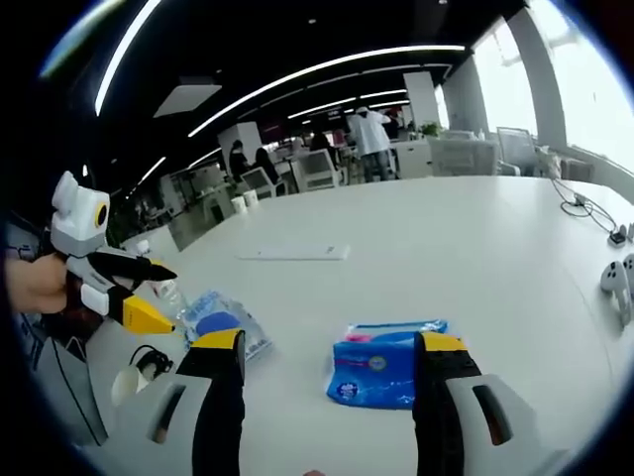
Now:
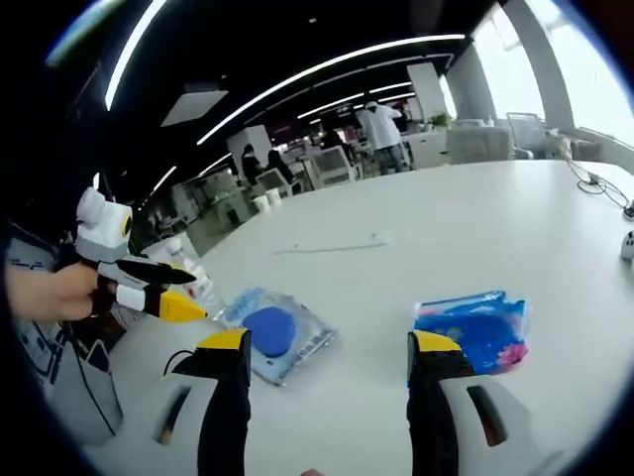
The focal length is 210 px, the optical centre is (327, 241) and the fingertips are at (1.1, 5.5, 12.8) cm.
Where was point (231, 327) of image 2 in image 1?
[189, 328]
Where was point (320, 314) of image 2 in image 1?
[262, 324]
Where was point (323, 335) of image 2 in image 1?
[259, 345]
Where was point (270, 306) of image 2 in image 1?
[222, 312]
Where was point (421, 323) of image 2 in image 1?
[341, 348]
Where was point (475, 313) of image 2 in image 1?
[400, 345]
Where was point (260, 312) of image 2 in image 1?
[212, 316]
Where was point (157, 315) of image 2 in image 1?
[120, 322]
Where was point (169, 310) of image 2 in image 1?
[132, 319]
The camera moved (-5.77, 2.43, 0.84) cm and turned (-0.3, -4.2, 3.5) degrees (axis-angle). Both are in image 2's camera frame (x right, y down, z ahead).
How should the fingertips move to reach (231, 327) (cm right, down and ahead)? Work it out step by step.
In image 1: (189, 328)
Lens distortion: too large to triangulate
Estimated depth ≈ 31.0 cm
Right of the camera ≈ -16.4 cm
Down from the camera ≈ 14.7 cm
Offset = (right, down, depth) - fingertips = (-16.4, 14.7, 31.0) - (1.1, 5.5, 12.8) = (-17.5, 9.2, 18.2) cm
Would the fingertips close on that exact spot? no
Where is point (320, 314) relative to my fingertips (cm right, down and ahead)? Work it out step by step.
In image 1: (262, 324)
Lens distortion: too large to triangulate
Estimated depth ≈ 29.7 cm
Right of the camera ≈ -1.0 cm
Down from the camera ≈ 10.8 cm
Offset = (right, down, depth) - fingertips = (-1.0, 10.8, 29.7) - (1.1, 5.5, 12.8) = (-2.1, 5.3, 16.9) cm
Would the fingertips close on that exact spot? no
